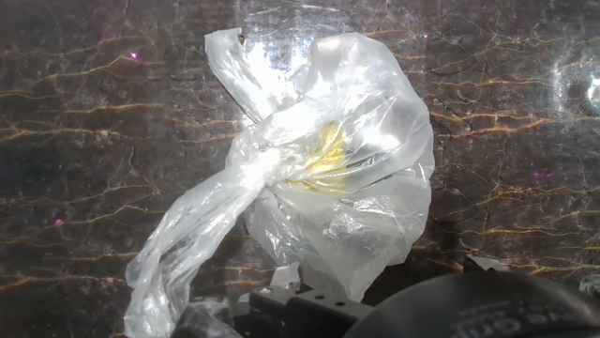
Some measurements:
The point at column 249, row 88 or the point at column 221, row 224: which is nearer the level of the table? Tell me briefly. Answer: The point at column 249, row 88 is lower.
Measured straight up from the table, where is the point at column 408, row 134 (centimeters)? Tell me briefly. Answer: It's 6.8 centimeters up.
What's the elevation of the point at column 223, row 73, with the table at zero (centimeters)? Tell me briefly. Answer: Its height is 3.7 centimeters.
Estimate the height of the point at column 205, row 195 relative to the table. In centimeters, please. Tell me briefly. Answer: Its height is 12.0 centimeters.
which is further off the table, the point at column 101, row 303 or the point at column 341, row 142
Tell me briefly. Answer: The point at column 341, row 142 is higher.
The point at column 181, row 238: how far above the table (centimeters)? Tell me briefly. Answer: Its height is 13.4 centimeters.
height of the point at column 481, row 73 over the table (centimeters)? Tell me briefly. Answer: It's 0.0 centimeters up.
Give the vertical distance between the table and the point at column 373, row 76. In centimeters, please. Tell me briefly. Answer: It's 8.3 centimeters up.
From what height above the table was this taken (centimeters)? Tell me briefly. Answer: It's 42.4 centimeters up.
